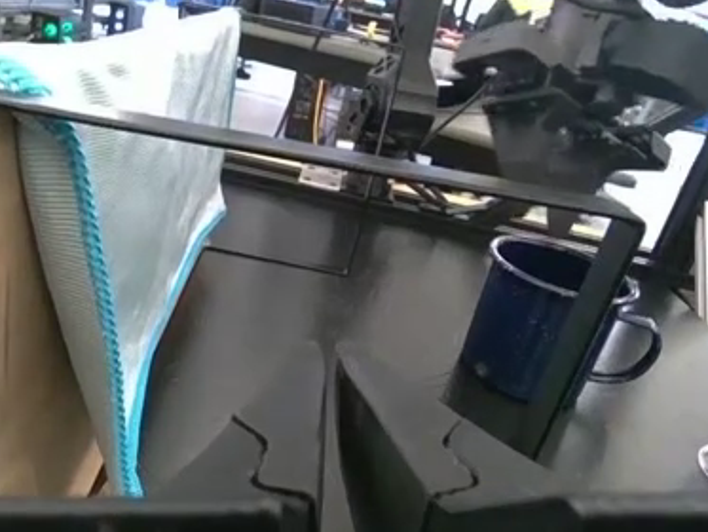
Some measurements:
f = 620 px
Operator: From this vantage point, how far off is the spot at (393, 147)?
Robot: Roughly 73.1 centimeters.
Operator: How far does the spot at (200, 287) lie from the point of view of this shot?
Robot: Roughly 47.4 centimeters.
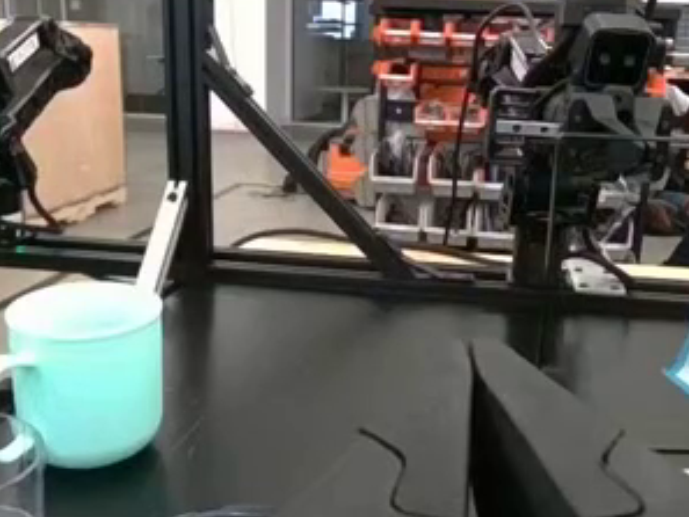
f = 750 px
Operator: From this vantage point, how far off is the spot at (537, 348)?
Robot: Roughly 63.2 centimeters.
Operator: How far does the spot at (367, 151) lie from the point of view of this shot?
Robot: Roughly 250.0 centimeters.
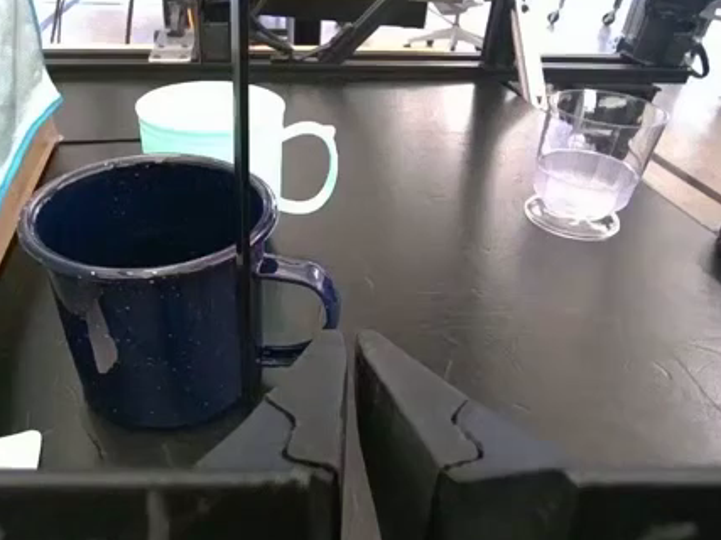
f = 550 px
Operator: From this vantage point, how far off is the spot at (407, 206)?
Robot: Roughly 42.4 centimeters.
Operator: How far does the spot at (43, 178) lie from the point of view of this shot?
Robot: Roughly 40.7 centimeters.
